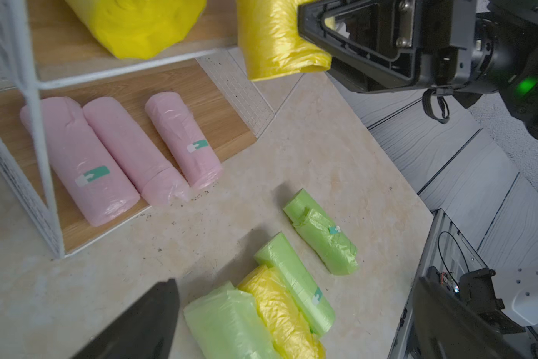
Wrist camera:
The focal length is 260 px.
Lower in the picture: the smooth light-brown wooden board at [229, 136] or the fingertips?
The fingertips are lower in the picture.

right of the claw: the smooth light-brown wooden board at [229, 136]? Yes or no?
no

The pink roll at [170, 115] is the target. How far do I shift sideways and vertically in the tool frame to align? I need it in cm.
Move the gripper 15.6 cm left and 3.6 cm down.

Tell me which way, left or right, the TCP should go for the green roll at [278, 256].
Hmm, left.

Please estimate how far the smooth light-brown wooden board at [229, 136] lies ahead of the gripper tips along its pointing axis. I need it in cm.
It's 32.8 cm.

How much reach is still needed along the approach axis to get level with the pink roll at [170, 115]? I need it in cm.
Something like 25.8 cm.

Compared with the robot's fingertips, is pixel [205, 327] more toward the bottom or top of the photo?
Pixel [205, 327] is nearer the bottom of the photo than the robot's fingertips.

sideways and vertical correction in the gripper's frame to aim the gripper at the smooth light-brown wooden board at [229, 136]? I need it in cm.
You'd move 9.8 cm left and 9.8 cm down.

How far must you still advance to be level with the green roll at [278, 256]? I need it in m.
Approximately 0.181 m.

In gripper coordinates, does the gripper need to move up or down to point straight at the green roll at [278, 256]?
You'd move down.

